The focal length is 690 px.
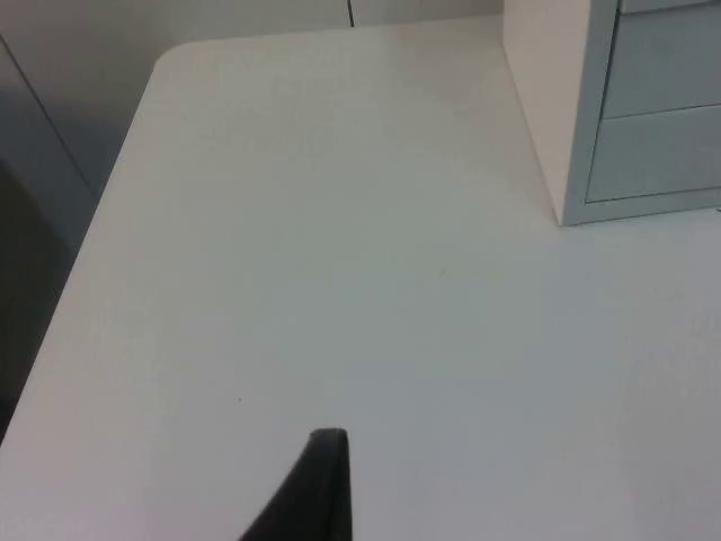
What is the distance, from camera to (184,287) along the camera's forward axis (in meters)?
0.539

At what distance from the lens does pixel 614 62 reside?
0.418 metres

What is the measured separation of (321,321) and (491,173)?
201mm

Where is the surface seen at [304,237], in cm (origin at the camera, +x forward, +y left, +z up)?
(55.9, 4.9, 3.7)

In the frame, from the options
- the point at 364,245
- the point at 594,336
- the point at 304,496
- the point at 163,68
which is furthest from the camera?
the point at 163,68

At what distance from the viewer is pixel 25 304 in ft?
3.590

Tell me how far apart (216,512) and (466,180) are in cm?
32.6

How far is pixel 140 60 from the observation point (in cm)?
78.8

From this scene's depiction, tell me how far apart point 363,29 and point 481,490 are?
528mm

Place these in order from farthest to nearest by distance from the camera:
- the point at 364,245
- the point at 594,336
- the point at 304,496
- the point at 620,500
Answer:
the point at 364,245 > the point at 594,336 > the point at 620,500 > the point at 304,496

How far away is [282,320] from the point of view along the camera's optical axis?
1.662ft

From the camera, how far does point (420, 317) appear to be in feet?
1.622

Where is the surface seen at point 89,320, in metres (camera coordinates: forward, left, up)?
(0.528, 0.209, -0.029)

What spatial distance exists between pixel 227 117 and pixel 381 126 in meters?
0.155

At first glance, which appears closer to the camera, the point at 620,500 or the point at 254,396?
the point at 620,500

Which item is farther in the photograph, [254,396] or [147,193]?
[147,193]

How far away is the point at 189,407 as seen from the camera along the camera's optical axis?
0.468 meters

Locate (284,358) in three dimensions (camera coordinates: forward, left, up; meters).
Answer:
(0.484, 0.056, -0.053)

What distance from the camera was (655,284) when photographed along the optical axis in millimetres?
488

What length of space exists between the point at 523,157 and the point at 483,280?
5.53 inches

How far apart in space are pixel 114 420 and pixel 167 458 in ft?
0.169

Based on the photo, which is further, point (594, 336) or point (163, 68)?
point (163, 68)

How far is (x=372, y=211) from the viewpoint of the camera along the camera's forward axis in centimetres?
56.9
